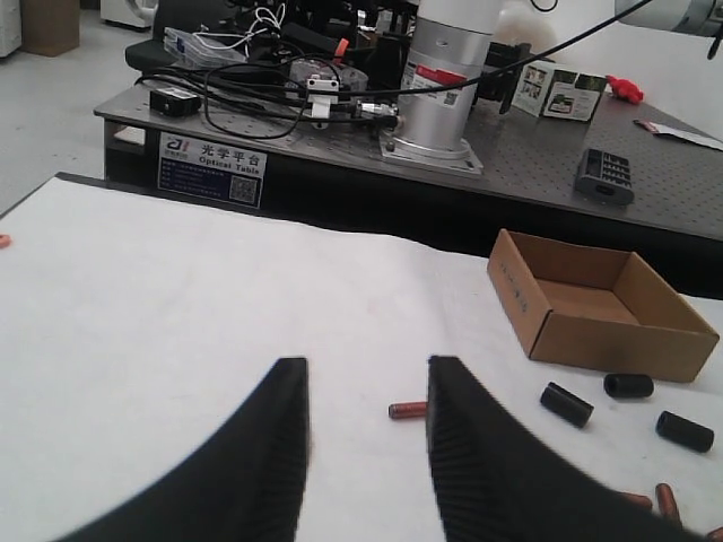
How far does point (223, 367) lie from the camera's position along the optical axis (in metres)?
0.378

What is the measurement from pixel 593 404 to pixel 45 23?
142.70 inches

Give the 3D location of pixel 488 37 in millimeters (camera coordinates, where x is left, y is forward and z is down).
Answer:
(-136, 607, -227)

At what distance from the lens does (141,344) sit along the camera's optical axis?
381 millimetres

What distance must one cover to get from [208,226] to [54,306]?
0.584 feet

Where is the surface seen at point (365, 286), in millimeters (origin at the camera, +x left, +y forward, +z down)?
(-3, 511, 36)

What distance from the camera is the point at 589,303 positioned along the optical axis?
1.870 feet

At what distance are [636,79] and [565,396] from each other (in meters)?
1.477

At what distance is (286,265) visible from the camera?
51.5 centimetres

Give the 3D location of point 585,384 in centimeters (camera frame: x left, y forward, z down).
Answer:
(-17.8, 44.7, 11.0)

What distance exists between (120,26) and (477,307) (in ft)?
14.213

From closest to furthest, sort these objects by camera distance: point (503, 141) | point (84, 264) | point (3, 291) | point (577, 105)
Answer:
1. point (3, 291)
2. point (84, 264)
3. point (503, 141)
4. point (577, 105)

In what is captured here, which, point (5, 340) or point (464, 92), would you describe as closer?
point (5, 340)

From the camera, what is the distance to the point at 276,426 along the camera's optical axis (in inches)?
3.43

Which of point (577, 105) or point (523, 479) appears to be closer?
point (523, 479)

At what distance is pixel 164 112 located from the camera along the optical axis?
2.018ft

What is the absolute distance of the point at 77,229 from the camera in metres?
0.495

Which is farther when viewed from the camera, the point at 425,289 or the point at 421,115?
the point at 421,115

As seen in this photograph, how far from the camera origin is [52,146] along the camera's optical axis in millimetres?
2286

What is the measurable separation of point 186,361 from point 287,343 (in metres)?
0.073

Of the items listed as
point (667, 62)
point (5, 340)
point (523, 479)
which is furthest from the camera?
point (667, 62)

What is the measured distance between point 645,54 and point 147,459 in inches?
66.43

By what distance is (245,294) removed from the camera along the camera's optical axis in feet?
1.513
